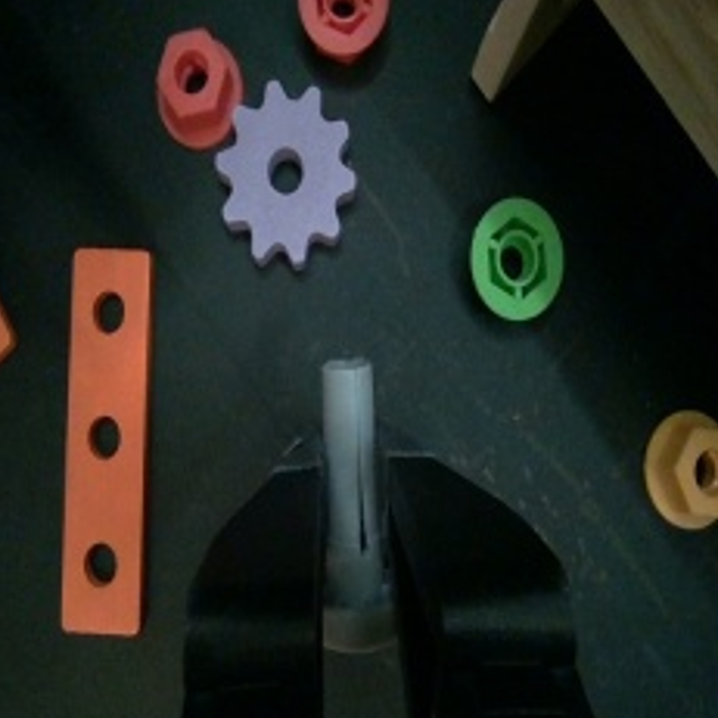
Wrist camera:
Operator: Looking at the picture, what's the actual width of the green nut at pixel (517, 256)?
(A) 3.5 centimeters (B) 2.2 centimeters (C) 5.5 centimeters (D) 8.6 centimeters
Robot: (A)
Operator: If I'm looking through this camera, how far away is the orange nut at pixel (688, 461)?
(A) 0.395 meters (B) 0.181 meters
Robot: (B)
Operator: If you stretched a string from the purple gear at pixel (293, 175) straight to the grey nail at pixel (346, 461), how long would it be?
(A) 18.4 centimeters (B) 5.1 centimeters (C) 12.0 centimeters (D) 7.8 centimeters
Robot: (C)
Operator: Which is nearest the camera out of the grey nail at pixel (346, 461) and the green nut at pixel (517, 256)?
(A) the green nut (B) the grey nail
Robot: (B)
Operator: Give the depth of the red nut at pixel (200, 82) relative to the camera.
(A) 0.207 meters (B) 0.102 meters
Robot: (A)
